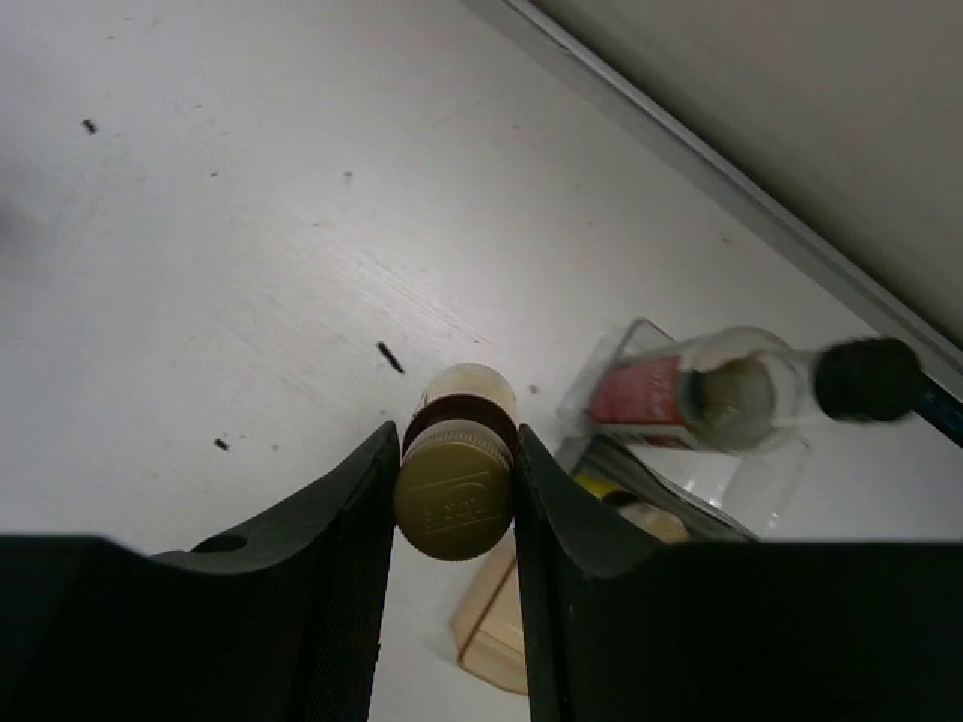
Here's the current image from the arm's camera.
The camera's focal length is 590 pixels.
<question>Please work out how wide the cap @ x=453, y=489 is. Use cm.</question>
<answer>roughly 1.9 centimetres</answer>
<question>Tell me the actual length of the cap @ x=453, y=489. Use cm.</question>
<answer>roughly 3.2 centimetres</answer>
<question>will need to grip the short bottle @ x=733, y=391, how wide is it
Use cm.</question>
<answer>roughly 6.0 centimetres</answer>
